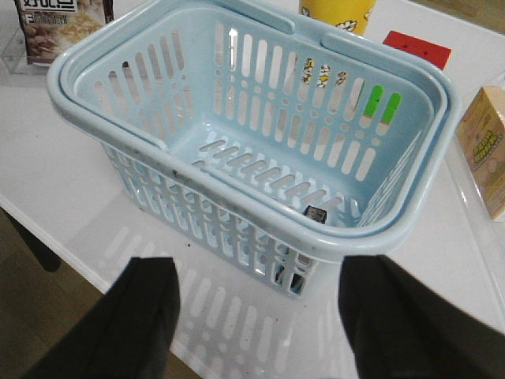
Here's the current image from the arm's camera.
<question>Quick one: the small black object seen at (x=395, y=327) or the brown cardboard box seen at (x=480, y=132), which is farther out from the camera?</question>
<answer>The brown cardboard box.</answer>
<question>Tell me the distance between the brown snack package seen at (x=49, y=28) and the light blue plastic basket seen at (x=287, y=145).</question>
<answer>About 39 cm.</answer>
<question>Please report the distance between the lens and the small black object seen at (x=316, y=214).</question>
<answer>About 40 cm.</answer>
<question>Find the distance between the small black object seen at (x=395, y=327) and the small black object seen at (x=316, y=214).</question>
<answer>About 32 cm.</answer>
